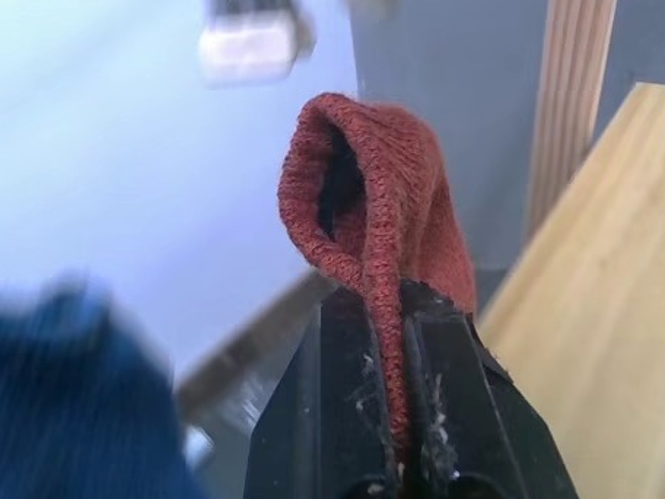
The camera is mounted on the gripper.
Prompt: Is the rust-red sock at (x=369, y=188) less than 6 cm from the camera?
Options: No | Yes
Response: No

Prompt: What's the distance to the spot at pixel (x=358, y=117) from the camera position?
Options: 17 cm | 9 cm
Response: 9 cm

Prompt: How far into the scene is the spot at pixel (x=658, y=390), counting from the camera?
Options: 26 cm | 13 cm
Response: 26 cm

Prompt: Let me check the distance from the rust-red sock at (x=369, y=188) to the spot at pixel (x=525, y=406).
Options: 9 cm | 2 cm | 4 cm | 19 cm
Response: 4 cm

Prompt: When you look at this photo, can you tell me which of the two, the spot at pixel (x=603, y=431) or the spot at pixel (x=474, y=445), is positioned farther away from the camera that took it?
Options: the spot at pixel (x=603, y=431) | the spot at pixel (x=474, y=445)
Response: the spot at pixel (x=603, y=431)

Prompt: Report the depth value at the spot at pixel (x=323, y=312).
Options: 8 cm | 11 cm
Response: 8 cm

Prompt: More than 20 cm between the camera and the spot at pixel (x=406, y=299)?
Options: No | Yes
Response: No

